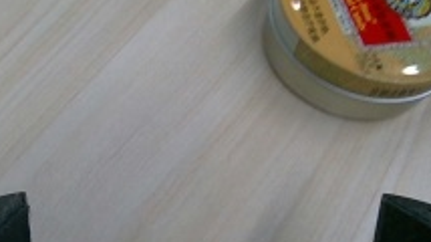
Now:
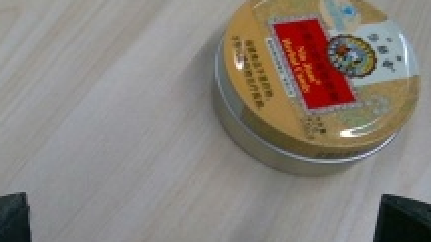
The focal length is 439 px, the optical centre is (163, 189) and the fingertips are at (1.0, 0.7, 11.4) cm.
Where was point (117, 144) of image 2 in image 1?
[167, 80]
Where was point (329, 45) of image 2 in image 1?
out of view
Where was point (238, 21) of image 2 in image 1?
out of view
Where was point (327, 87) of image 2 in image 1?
[383, 27]
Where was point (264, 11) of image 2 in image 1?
out of view
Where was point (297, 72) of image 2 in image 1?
[352, 11]
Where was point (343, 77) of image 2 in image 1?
[399, 18]
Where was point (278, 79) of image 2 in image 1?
[334, 17]
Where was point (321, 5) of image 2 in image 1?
out of view
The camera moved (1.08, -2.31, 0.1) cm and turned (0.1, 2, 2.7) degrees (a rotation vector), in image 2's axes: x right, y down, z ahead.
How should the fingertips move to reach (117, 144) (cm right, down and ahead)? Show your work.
Same point in image 1: (167, 80)
Lens distortion: small
With the camera's turn undone = (167, 80) rotated by (-0.1, -2, -2.7) degrees = (147, 81)
Shift in y = 81 - 144 = -63 px
Pixels from centre = 81 - 189 = -108 px
Depth = (focal length × move down - pixels from centre × move ahead) / shift = (439 × (-2.31) - (-108) × 0.1) / (-63) = (-1014.09 - (-10.8)) / (-63) = -1003.29 / (-63) = 15.9 cm
Right of the camera = (x - centre x) × depth / focal length = (117 - 163) × 15.9 / 439 = -1.7 cm
Down from the camera = (y - centre y) × depth / focal length = (144 - 189) × 15.9 / 439 = -1.6 cm
From the fingertips = (right, down, depth) - fingertips = (-1.7, -1.6, 15.9) - (1.0, 0.7, 11.4) = (-2.7, -2.3, 4.5) cm
Between the fingers? no
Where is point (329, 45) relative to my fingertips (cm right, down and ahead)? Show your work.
Same point in image 1: out of view, so can't triangulate
Depth ≈ 15.4 cm
Right of the camera = (x - centre x) × depth / focal length = (329 - 163) × 15.4 / 439 = 5.8 cm
Down from the camera = (y - centre y) × depth / focal length = (45 - 189) × 15.4 / 439 = -5.1 cm
From the fingertips = (right, down, depth) - fingertips = (5.8, -5.1, 15.4) - (1.0, 0.7, 11.4) = (4.8, -5.8, 4.0) cm
Between the fingers? no
